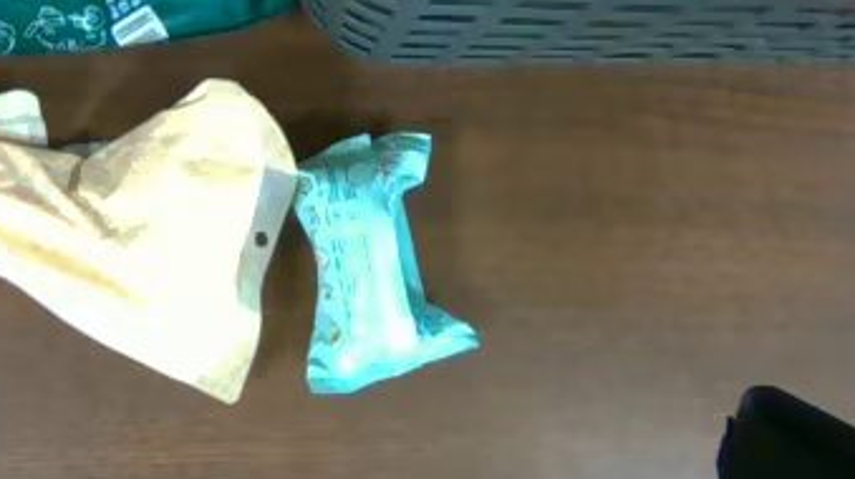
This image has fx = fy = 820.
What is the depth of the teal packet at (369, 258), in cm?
39.0
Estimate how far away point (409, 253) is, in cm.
39.5
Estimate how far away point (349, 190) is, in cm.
38.0
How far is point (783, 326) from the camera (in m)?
0.44
